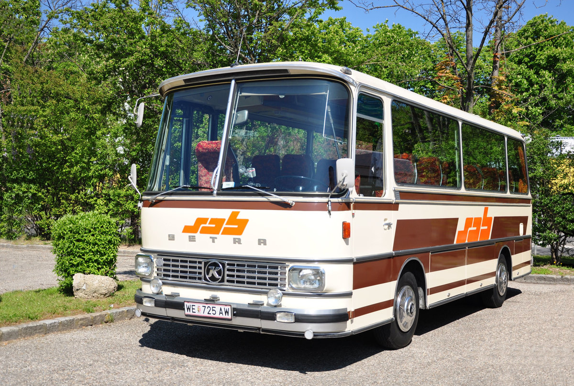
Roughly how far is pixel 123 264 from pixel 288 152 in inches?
421

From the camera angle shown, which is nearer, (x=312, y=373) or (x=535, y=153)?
(x=312, y=373)

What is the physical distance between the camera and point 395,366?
6.54 m

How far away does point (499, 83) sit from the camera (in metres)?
16.0

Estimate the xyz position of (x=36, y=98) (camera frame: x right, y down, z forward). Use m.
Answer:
(-8.55, -3.23, 20.61)

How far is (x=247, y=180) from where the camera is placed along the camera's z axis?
6.43m

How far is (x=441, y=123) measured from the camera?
8.69 meters

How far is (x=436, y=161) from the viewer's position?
8414mm

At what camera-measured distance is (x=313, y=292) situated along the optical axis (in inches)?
231

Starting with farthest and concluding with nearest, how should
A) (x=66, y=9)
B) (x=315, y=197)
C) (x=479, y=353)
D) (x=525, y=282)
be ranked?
(x=66, y=9) > (x=525, y=282) > (x=479, y=353) > (x=315, y=197)

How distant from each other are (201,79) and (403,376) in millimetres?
3927

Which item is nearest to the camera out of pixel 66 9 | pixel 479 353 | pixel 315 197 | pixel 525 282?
pixel 315 197

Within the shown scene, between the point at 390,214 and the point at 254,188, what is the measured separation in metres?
1.73

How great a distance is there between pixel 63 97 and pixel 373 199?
53.6 feet

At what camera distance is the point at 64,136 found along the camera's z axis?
795 inches

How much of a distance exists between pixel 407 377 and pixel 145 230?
3291 mm

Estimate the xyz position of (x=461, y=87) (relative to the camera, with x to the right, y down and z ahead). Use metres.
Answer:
(4.63, -2.80, 16.05)

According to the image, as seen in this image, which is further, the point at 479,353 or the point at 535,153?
the point at 535,153

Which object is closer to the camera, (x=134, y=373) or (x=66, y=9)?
(x=134, y=373)

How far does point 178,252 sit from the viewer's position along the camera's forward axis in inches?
260

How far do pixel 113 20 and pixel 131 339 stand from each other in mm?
11999

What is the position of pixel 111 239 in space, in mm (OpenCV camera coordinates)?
(-2862, 758, 9859)

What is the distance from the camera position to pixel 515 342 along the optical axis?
309 inches
